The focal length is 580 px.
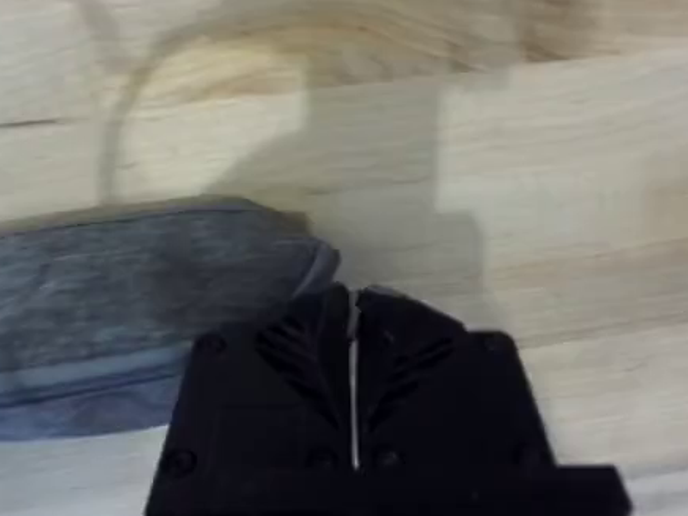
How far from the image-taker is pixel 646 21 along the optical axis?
0.256 m

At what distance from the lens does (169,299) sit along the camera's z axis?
0.685 ft

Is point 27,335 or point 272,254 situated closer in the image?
point 27,335

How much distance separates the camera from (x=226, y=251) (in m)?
0.219

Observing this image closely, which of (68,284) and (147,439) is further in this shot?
(147,439)

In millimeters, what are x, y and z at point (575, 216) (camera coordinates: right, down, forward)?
(110, -20, 275)

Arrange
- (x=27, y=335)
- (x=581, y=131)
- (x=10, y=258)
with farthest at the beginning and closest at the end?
(x=581, y=131)
(x=10, y=258)
(x=27, y=335)

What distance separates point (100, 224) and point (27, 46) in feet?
0.259

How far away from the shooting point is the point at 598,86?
261mm

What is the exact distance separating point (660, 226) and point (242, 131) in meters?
0.204

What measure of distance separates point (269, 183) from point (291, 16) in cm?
7.1

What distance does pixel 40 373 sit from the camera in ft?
0.593

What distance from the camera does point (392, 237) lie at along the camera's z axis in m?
0.269

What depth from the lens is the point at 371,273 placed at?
27.2cm

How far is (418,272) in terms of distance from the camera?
274 millimetres

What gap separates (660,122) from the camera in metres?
0.267

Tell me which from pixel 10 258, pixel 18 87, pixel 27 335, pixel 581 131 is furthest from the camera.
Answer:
pixel 581 131

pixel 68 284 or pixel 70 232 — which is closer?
pixel 68 284

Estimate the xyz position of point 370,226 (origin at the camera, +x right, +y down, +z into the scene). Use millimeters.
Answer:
(12, -15, 266)

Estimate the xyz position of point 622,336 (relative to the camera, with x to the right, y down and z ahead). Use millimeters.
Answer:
(142, 40, 293)

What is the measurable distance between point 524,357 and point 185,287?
0.173 metres

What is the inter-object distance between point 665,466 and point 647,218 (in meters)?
0.142

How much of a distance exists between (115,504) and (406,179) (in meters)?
0.215
